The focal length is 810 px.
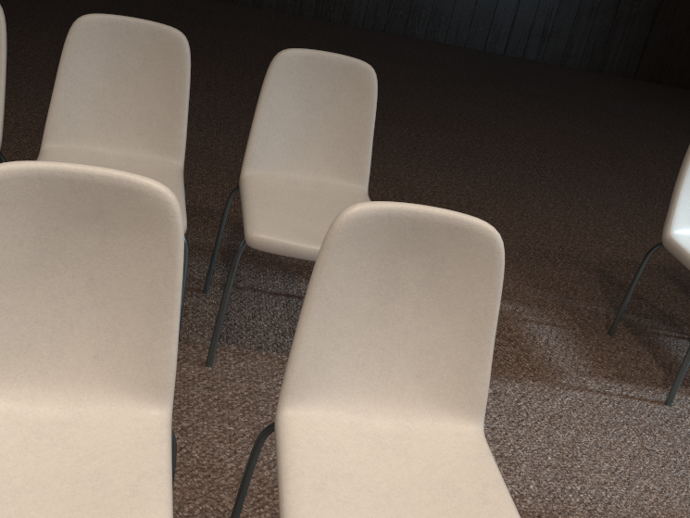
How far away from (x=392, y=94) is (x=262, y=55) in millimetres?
1023

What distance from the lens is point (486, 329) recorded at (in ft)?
5.55

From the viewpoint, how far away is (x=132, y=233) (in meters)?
1.48

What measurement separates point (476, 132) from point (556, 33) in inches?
130

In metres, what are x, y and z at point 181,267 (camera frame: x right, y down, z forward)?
(-0.30, 0.01, 1.50)

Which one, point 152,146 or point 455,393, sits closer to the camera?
point 455,393

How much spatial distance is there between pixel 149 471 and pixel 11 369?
0.32 meters

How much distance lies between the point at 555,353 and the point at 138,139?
166 cm

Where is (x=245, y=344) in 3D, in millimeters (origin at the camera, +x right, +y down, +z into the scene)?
(-315, 265, 2656)

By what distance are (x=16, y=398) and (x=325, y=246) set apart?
617mm

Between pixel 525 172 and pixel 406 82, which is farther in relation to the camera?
pixel 406 82

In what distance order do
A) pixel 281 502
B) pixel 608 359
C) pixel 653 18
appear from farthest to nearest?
pixel 653 18 → pixel 608 359 → pixel 281 502

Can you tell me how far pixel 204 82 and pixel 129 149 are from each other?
2543mm

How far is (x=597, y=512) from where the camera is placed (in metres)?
2.34

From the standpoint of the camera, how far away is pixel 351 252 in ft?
5.24

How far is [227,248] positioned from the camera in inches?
125

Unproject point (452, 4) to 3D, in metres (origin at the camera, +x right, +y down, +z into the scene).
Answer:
(1.05, -2.48, 7.68)

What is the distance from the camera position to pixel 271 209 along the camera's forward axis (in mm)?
2461

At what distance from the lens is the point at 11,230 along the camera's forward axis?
1433mm

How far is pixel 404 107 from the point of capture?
549cm

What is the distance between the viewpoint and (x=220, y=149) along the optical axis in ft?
13.3

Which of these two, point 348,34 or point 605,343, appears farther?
point 348,34

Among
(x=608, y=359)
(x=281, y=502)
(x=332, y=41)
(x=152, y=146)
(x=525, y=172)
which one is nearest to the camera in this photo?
(x=281, y=502)
